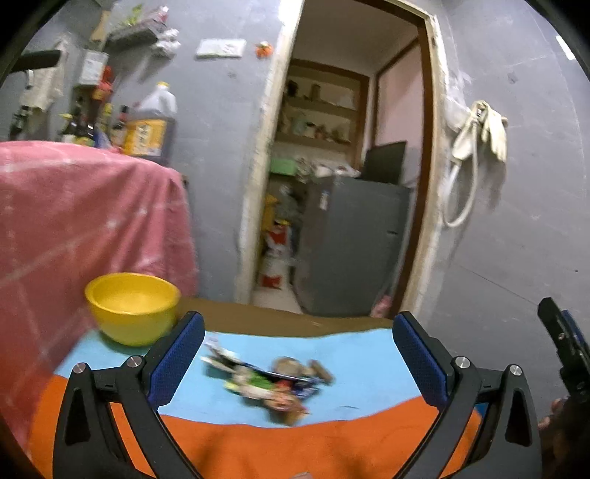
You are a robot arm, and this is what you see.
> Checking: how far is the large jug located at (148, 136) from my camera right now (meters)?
About 0.415 m.
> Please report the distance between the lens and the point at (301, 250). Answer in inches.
About 60.9 in.
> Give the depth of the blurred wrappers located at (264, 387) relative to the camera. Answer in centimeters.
About 19.7 cm.
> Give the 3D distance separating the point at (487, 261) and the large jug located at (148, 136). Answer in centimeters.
About 113.4 cm.
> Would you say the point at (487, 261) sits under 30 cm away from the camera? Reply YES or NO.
NO.
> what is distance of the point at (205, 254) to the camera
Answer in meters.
About 0.715 m.
